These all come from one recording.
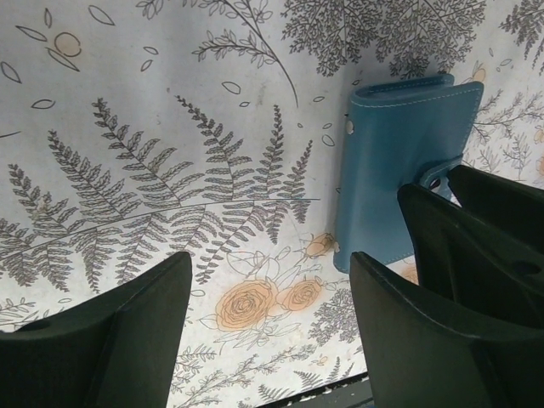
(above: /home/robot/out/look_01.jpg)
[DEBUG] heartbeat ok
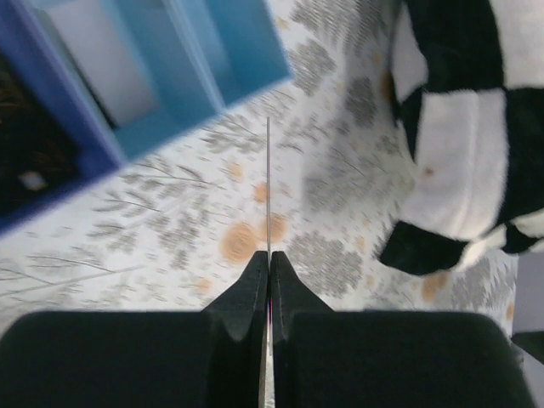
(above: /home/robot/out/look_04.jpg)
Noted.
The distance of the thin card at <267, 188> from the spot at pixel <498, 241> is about 28.2cm.
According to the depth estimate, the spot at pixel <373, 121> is 45.4cm from the camera.
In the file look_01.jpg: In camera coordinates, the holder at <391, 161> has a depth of 18.2cm.
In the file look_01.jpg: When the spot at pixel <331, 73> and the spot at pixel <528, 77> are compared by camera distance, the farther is the spot at pixel <528, 77>.
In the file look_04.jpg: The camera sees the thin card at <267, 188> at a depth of 36.5cm.
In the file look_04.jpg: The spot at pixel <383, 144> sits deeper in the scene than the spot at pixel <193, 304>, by 14.5cm.
